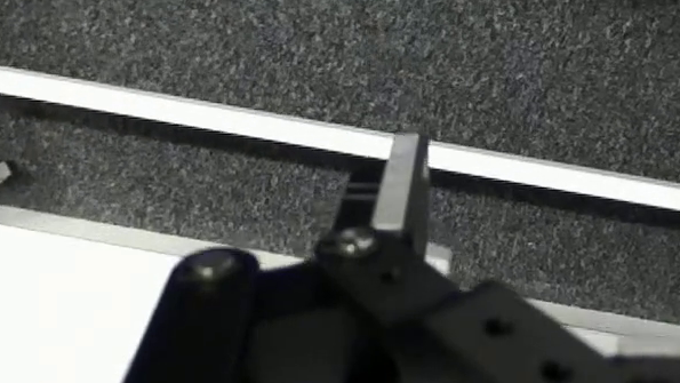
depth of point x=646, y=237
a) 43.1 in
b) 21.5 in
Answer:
a)
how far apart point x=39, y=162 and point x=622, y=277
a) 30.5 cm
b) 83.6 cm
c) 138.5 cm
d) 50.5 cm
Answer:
b)
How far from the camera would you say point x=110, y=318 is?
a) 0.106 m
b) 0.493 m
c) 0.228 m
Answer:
b)
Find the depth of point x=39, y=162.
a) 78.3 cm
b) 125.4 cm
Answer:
b)
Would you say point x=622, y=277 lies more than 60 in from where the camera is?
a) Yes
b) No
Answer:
b)
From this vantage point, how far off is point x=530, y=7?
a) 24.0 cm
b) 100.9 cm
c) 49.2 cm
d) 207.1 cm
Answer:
b)
